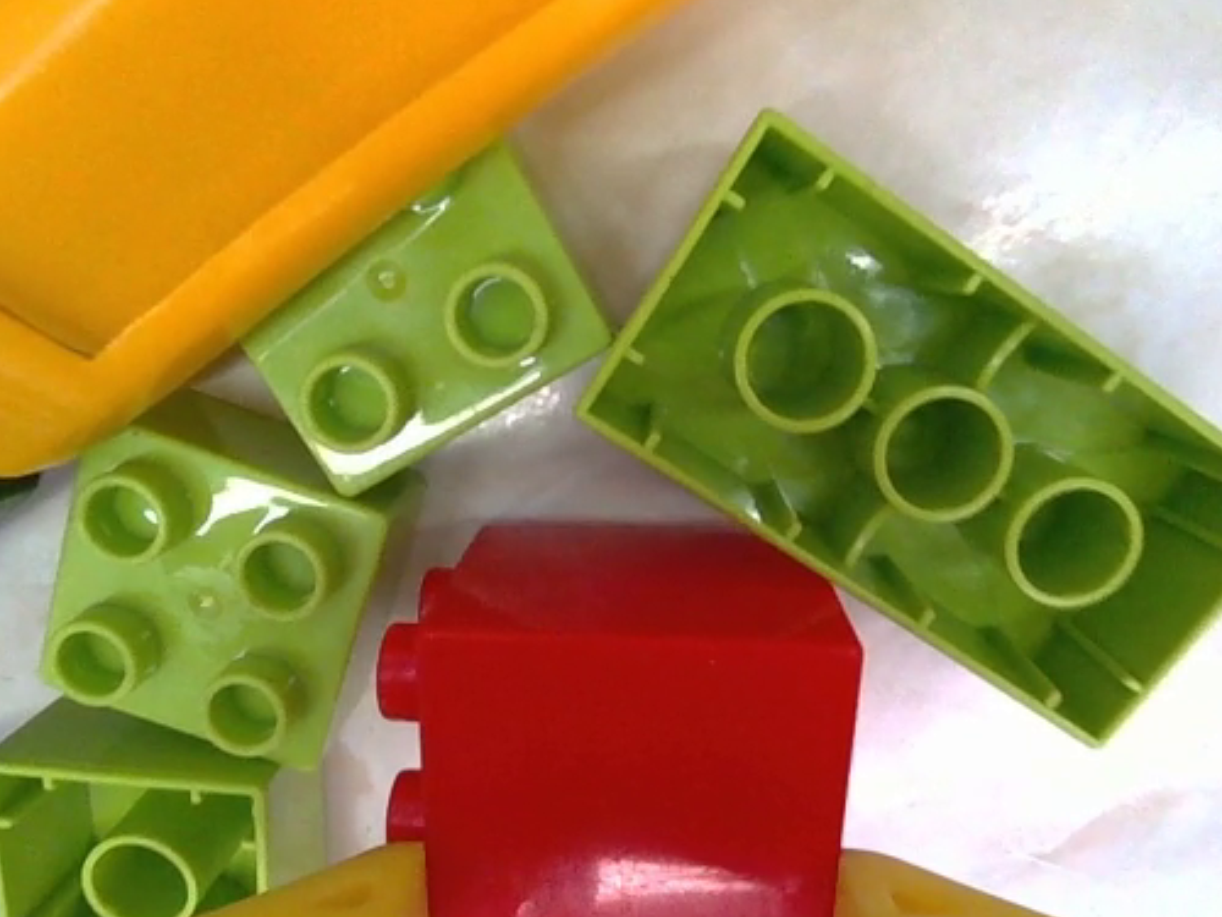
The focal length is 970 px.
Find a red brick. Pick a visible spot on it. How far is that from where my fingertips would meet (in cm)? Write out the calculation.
Where the fingertips would meet: pixel (632, 902), depth: about 9.4 cm
Red brick: pixel (629, 739), depth: about 8.4 cm
Ahead = object depth - fingertip depth = 8.4 - 9.4 = -1.0 cm
Right of the fingertips: about 0.0 cm
Down from the fingertips: about -1.8 cm
Distance = sqrt(ahead^2 + right^2 + down^2) = sqrt((-1.0)^2 + 0.0^2 + (-1.8)^2) = 2.1 cm
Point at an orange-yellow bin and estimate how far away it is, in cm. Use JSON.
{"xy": [177, 128], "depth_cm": 6.6}
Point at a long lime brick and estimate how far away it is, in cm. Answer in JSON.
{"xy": [947, 434], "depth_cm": 10.0}
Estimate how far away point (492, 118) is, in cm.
7.4
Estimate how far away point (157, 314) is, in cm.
7.5
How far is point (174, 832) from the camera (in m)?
0.108
